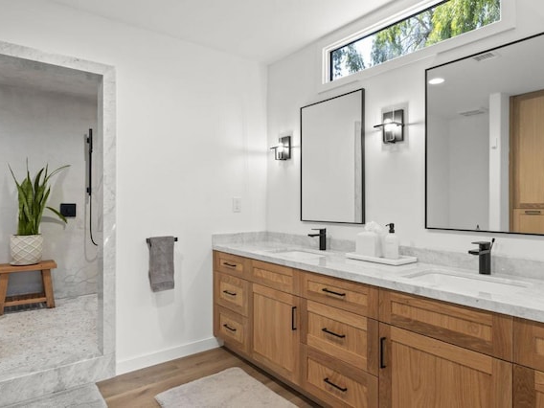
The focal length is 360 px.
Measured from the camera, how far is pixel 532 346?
131 cm

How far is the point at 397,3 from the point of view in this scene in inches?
95.2

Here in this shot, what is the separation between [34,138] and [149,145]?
2029 millimetres

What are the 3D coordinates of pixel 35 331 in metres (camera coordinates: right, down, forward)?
(-2.00, 1.08, 3.01)

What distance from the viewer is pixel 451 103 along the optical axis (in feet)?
7.09

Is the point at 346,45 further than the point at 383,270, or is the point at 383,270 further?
the point at 346,45

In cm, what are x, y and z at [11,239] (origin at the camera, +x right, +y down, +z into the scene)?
(-261, 36, 356)

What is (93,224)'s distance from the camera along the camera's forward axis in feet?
14.1

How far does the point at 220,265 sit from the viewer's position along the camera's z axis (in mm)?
3087

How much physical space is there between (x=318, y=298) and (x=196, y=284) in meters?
1.32

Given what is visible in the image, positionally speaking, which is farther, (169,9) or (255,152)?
(255,152)

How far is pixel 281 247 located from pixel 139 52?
76.0 inches

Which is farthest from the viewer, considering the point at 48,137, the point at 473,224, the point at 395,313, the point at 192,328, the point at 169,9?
the point at 48,137

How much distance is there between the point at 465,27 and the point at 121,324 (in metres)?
3.03

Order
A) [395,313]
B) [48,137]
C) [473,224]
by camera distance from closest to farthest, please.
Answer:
[395,313] < [473,224] < [48,137]

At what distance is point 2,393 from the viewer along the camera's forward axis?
2160 mm

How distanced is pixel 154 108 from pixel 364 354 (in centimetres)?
230

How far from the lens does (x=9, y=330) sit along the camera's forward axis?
303 cm

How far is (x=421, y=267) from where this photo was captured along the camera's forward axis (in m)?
2.14

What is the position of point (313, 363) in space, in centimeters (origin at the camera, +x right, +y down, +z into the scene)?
(25, 97, 220)

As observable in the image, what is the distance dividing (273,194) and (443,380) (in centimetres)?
223

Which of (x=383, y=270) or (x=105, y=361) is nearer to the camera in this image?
(x=383, y=270)

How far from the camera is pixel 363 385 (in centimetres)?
189
